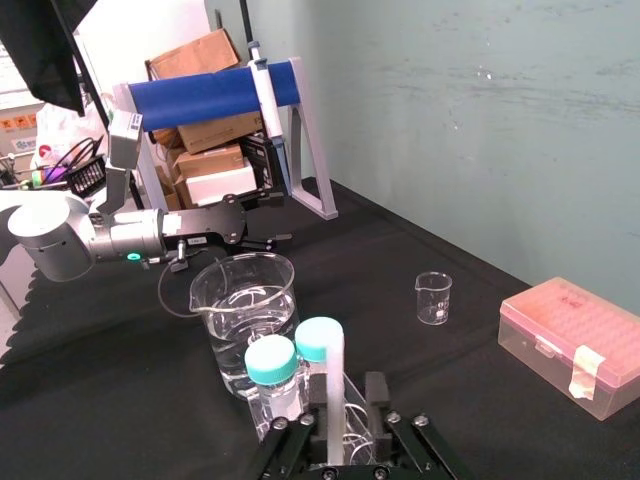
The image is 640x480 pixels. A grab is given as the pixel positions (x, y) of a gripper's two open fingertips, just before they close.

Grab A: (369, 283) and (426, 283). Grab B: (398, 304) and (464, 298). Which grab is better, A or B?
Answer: B

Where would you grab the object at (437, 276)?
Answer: [[406, 300], [459, 304]]

